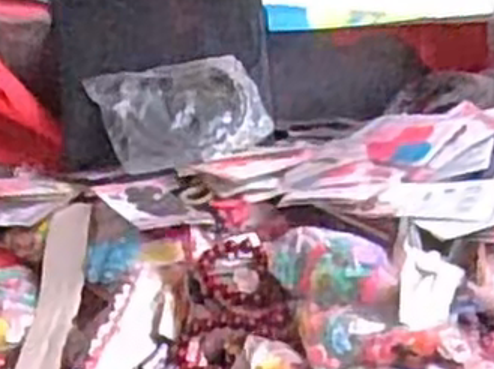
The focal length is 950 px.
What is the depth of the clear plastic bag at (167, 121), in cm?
120.3
